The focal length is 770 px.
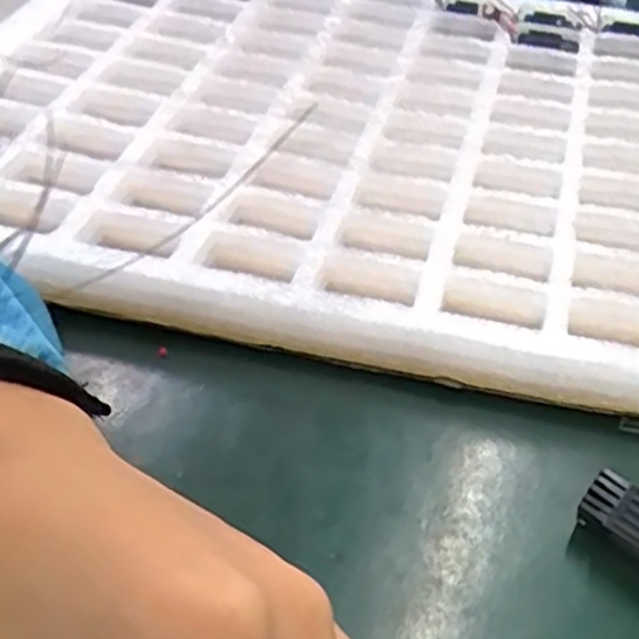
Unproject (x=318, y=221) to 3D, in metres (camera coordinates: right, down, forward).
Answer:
(0.001, -0.045, 0.390)

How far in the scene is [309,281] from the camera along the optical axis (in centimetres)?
35.0

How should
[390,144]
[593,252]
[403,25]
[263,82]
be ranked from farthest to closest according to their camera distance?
[403,25] → [263,82] → [390,144] → [593,252]

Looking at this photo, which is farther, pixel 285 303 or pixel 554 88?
pixel 554 88

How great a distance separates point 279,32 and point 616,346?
32.7 cm

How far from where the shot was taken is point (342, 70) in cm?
50.7

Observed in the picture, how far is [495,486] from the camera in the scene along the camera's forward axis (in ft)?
0.971

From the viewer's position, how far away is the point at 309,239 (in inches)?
14.75

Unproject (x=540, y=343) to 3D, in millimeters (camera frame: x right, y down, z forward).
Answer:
(93, 11, 317)

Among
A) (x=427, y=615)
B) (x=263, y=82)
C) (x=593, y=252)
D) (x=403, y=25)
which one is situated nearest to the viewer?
(x=427, y=615)

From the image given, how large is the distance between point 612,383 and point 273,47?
12.45 inches

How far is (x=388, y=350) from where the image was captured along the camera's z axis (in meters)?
0.332

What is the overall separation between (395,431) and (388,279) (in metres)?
0.073

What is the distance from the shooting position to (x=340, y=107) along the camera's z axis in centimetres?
47.4

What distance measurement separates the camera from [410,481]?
0.299 m

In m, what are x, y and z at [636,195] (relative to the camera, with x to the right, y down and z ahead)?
(0.166, -0.063, 0.406)

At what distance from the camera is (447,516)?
28.7cm

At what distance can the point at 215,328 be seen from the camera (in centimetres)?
35.4

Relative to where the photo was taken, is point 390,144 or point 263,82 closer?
point 390,144

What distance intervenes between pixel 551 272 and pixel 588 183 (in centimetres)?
8.7

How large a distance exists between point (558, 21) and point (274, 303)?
346 millimetres

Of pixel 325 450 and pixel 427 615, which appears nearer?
pixel 427 615

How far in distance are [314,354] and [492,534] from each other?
0.372ft
